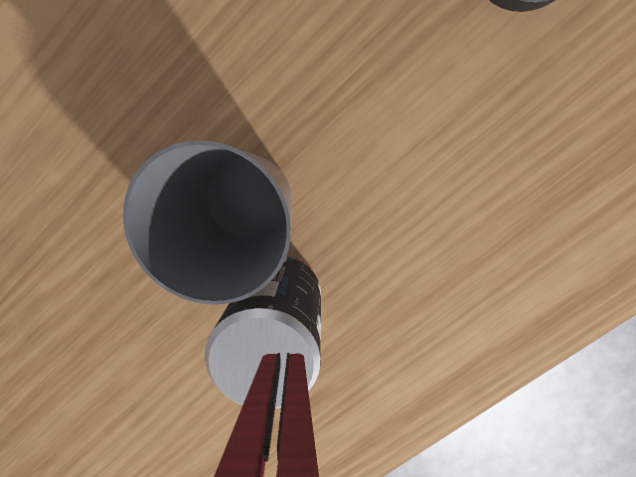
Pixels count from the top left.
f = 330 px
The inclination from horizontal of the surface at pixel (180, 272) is 86°.
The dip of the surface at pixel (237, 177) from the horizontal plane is 0°.
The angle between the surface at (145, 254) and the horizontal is 86°.
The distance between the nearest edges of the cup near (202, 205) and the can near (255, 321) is 0.9 centimetres.
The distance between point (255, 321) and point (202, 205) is 12.5 centimetres.
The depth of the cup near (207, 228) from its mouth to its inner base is 10.6 centimetres.
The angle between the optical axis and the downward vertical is 15°.
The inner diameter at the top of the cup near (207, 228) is 8.9 centimetres.
